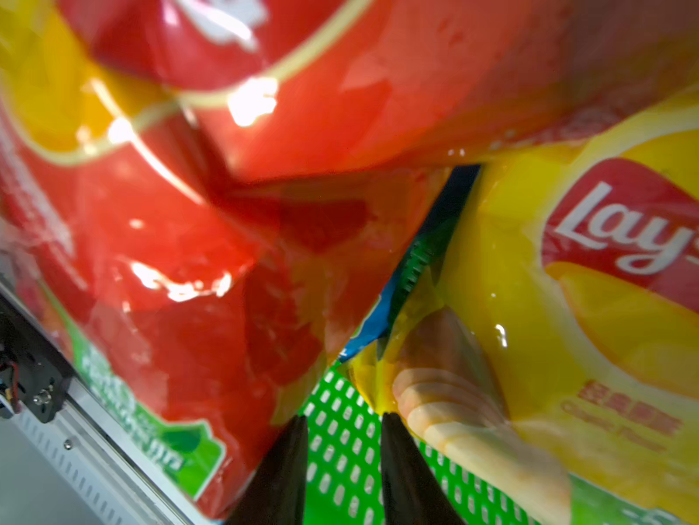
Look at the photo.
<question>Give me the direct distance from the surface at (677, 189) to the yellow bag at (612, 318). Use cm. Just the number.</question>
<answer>3.7</answer>
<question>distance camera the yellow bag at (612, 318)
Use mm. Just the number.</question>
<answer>81</answer>
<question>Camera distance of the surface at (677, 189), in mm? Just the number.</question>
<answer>81</answer>
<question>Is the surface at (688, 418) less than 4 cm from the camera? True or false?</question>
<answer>false</answer>
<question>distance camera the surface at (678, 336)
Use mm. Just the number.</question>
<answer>78</answer>
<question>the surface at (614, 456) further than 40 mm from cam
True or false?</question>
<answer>true</answer>
